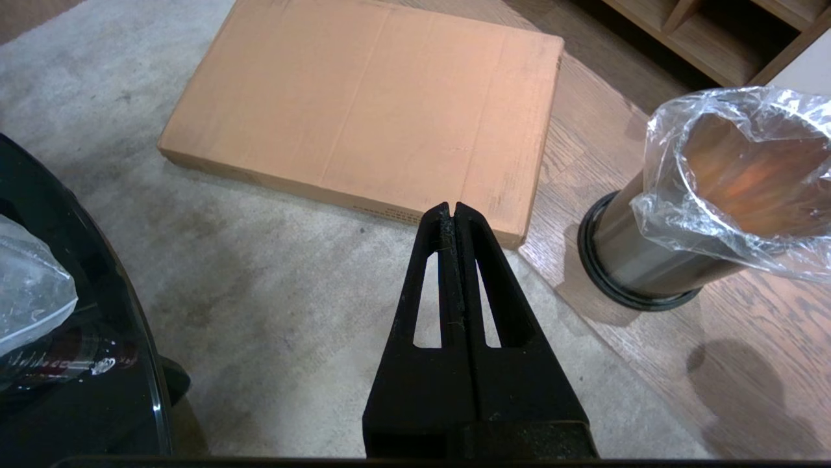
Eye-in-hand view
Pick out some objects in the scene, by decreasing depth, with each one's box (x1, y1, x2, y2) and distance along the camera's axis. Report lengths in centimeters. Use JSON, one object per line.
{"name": "brown cardboard box", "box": [158, 0, 563, 248], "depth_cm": 81.1}
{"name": "wooden shelf", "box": [604, 0, 798, 86], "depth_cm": 76.9}
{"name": "gray rug", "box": [0, 0, 708, 458], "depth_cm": 75.4}
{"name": "clear plastic bag", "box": [630, 86, 831, 283], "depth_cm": 59.1}
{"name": "clear plastic bag", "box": [0, 215, 78, 356], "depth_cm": 30.9}

